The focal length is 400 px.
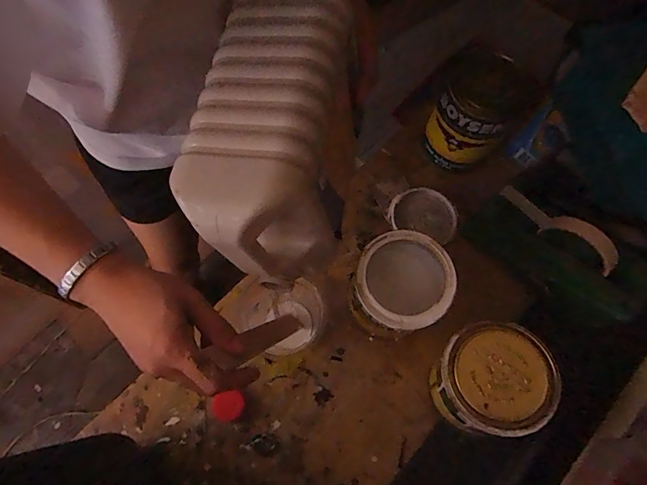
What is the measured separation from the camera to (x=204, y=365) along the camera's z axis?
0.30 m

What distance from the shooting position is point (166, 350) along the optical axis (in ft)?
0.99

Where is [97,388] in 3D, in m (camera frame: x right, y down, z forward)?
(-0.637, 0.413, 1.138)

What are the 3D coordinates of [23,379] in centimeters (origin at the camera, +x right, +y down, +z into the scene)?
(-83.2, 38.0, 111.6)

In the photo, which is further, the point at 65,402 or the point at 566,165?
the point at 65,402

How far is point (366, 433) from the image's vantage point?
0.49 metres

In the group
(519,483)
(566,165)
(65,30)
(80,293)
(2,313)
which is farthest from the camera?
(2,313)

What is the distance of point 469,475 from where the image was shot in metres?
0.46

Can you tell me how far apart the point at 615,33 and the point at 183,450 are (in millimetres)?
682

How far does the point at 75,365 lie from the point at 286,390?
932 millimetres

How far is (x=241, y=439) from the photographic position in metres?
0.48

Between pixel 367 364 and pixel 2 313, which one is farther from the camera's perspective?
pixel 2 313

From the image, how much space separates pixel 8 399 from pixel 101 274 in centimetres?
113.4

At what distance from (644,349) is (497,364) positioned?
0.19m

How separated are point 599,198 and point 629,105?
13.2 cm

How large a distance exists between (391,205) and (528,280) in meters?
0.20

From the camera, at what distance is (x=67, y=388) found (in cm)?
112.6

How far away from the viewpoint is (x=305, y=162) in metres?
0.28

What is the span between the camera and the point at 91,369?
1148 millimetres

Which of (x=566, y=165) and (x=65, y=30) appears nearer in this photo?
(x=65, y=30)

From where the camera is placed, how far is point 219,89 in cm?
30.2

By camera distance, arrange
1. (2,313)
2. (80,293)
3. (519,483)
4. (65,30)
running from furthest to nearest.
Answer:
(2,313)
(519,483)
(80,293)
(65,30)

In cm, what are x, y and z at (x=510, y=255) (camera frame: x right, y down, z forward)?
(23.5, 1.6, 50.6)
